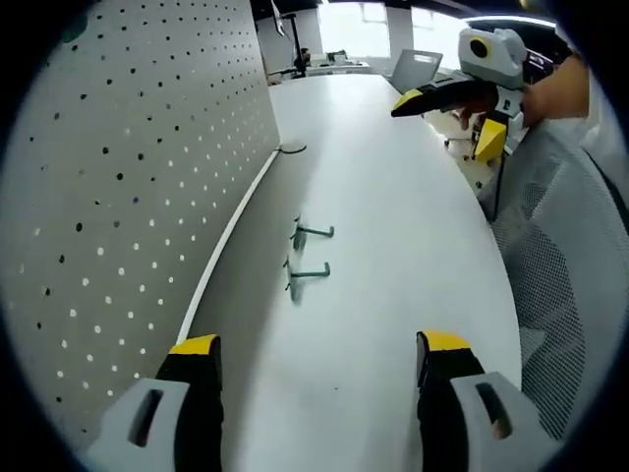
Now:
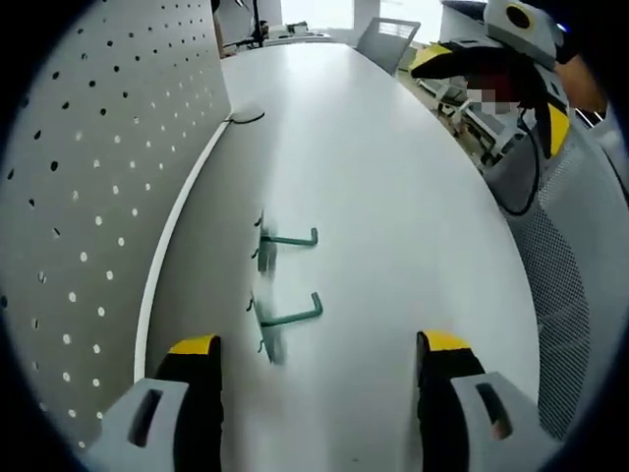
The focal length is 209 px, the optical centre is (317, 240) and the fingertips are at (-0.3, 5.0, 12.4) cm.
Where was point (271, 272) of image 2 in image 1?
[301, 251]
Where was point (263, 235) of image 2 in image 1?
[299, 226]
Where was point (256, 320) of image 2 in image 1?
[288, 272]
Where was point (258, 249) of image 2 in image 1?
[295, 234]
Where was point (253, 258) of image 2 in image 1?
[290, 239]
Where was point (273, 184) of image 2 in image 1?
[309, 198]
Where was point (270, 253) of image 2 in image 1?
[302, 239]
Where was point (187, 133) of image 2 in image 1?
[237, 152]
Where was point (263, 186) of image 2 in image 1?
[302, 198]
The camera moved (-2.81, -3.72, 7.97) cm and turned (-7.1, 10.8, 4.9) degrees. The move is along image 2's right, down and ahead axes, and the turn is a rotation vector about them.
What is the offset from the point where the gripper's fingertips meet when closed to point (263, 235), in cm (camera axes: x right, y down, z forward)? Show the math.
In image 1: (299, 226)
Lens distortion: small
Without the rotation = (299, 226) rotated by (7.1, -10.8, -4.9) degrees = (255, 202)
Shift in y = 202 − 235 = -33 px
Pixels from centre = 202 − 240 = -38 px
Depth = (focal length × move down − pixels from centre × move ahead) ÷ shift = (209 × (-3.72) − (-38) × 7.97) ÷ (-33) = (-777.48 − (-302.86)) ÷ (-33) = -474.62 ÷ (-33) = 14.4 cm
Right of the camera = (x − centre x) × depth ÷ focal length = (263 − 317) × 14.4 ÷ 209 = -3.7 cm
Down from the camera = (y − centre y) × depth ÷ focal length = (235 − 240) × 14.4 ÷ 209 = -0.3 cm
Offset = (right, down, depth) − fingertips = (-3.7, -0.3, 14.4) − (-0.3, 5.0, 12.4) = (-3.4, -5.3, 2.0) cm
Between the fingers? no
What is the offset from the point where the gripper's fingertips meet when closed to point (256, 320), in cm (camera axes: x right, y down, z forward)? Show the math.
In image 1: (288, 272)
Lens distortion: too large to triangulate
Depth by eye ≈ 12.4 cm
Right of the camera ≈ -3.9 cm
Down from the camera ≈ 5.2 cm
Offset = (right, down, depth) − fingertips = (-3.9, 5.2, 12.4) − (-0.3, 5.0, 12.4) = (-3.6, 0.2, 0.0) cm
Between the fingers? maybe
